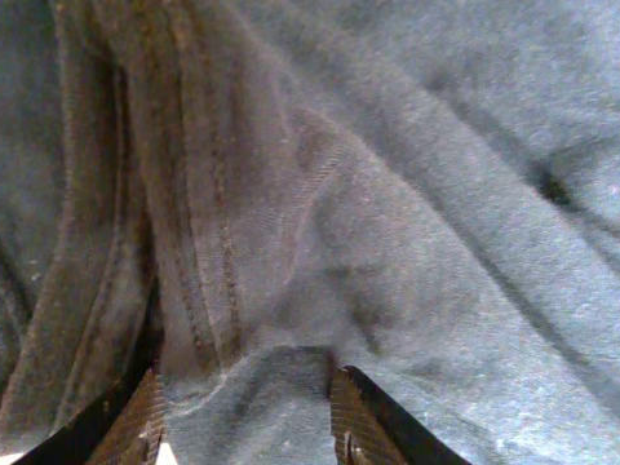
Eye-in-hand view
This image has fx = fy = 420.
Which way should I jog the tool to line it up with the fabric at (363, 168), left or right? right
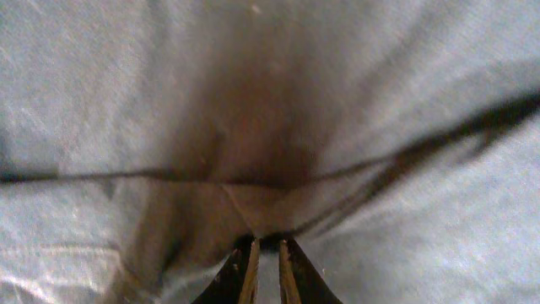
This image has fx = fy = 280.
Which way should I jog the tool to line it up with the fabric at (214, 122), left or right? left
